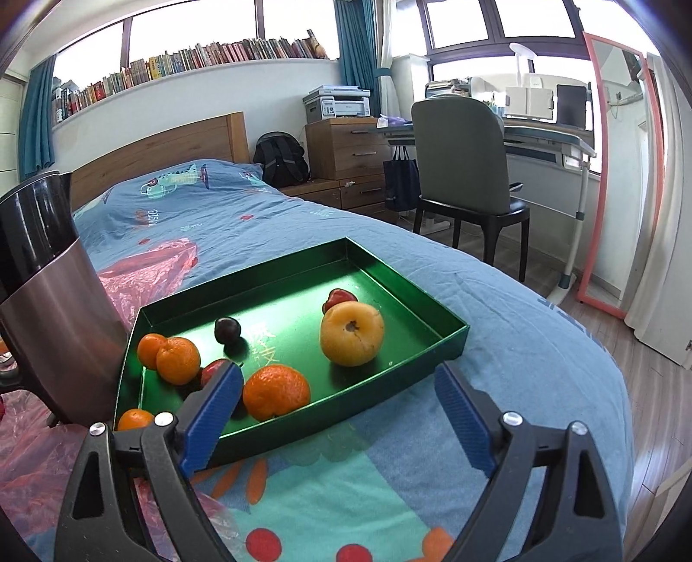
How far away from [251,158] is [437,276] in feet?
5.67

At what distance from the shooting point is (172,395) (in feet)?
0.64

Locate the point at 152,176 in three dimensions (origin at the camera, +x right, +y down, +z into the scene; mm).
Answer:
(-971, -593, 1048)

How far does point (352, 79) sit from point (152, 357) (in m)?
2.23

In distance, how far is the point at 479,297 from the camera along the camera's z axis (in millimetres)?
253

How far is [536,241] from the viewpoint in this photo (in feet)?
4.06

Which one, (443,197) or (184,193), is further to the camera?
(184,193)

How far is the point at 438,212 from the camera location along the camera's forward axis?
3.323ft

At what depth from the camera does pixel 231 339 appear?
24.3 centimetres

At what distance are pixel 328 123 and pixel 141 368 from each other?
167.8 cm

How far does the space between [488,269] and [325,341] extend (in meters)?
0.25

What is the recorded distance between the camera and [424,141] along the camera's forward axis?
913 mm

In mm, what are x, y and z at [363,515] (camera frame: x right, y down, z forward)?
(15, 128, 110)

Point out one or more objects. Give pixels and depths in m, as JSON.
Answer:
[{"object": "chair", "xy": [467, 164], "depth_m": 0.806}, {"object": "orange", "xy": [277, 391], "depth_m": 0.156}, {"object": "yellow fruit", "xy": [351, 333], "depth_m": 0.196}]

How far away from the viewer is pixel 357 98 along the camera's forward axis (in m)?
1.54

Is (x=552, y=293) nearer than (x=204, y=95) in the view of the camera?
Yes

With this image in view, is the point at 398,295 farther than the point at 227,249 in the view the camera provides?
No

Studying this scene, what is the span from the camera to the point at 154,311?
282mm
